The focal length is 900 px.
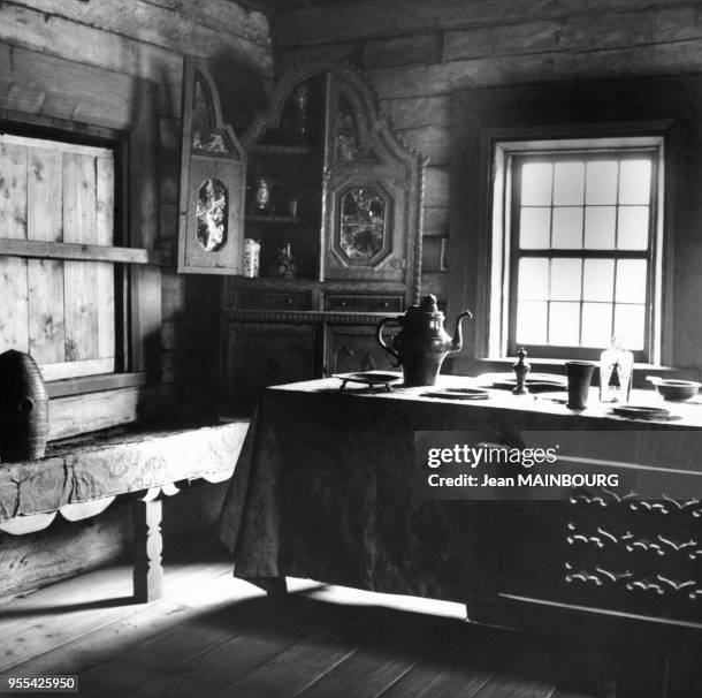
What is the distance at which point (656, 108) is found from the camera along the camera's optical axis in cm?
461

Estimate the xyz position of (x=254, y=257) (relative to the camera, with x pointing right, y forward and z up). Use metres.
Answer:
(-0.56, 5.26, 0.53)

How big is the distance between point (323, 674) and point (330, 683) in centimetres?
8

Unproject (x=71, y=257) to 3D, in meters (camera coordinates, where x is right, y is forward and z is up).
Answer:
(-1.35, 4.37, 0.44)

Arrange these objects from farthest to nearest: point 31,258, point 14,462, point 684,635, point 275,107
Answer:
1. point 275,107
2. point 31,258
3. point 14,462
4. point 684,635

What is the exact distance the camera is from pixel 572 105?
4.79 metres

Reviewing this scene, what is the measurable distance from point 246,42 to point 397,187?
133cm

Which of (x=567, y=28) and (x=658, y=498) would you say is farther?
(x=567, y=28)

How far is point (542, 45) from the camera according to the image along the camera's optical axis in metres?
4.88

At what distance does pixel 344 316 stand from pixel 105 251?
51.1 inches

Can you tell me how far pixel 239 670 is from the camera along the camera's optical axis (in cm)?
326

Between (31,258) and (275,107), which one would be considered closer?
(31,258)

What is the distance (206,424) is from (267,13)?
2533mm

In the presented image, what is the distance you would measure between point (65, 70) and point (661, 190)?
121 inches

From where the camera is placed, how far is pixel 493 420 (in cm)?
324

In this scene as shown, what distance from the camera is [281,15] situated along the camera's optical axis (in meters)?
5.51

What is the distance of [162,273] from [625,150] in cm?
263

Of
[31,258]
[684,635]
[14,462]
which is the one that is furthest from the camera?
[31,258]

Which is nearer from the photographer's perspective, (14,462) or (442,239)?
(14,462)

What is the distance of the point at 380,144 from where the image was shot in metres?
5.06

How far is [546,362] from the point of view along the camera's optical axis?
4902mm

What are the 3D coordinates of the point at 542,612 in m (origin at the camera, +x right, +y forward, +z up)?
(0.69, 3.24, -0.94)

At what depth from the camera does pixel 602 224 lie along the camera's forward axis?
16.5ft
